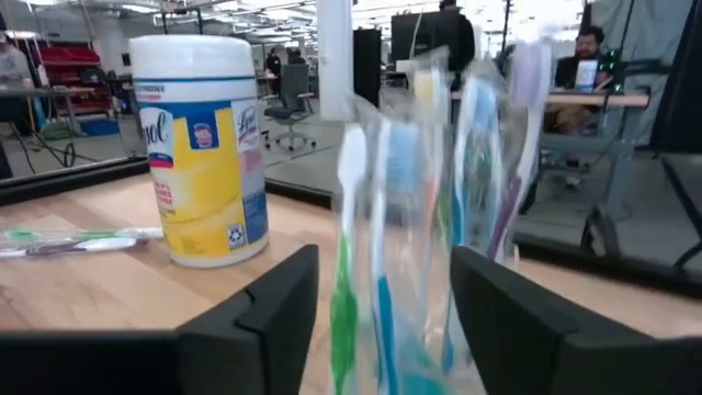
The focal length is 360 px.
How far is the spot at (92, 278) away from the spot at (610, 92) (feet)? Roughly is fine. Don't use digits. -> ten feet
In three-dimensional space, how far apart are the spot at (516, 82) and the spot at (52, 66) (feet)? Roughly is fine. Don't use digits. -> twenty-three feet
What distance is the spot at (610, 92) from the camera at (feet)? Roughly is fine. Don't use digits. -> eight feet
Would you say the spot at (444, 194) is behind the spot at (516, 82), depth-wise, from the camera's view? -> yes
